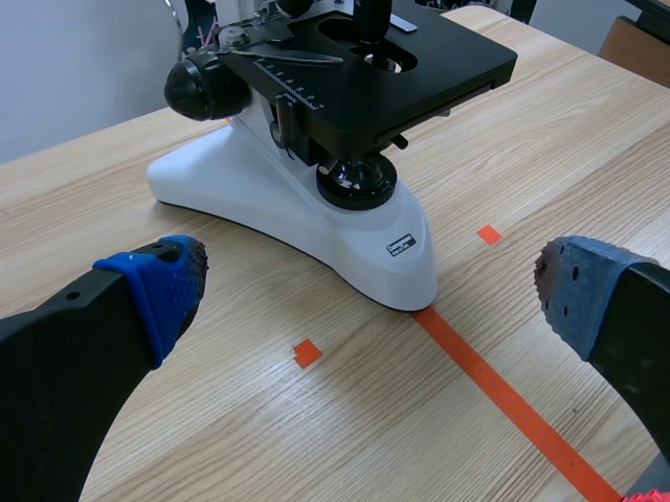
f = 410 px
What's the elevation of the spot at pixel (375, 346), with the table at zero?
About 0.0 cm
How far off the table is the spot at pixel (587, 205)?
About 0.0 cm
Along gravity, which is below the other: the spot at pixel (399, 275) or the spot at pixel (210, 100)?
The spot at pixel (399, 275)
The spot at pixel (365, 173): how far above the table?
About 8.9 cm
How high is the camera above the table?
About 30.0 cm
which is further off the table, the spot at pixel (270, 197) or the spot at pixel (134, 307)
The spot at pixel (134, 307)
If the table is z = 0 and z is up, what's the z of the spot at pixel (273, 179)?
About 5.8 cm
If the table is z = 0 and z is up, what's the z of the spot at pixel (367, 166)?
About 9.0 cm
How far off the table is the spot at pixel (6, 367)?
About 24.3 cm
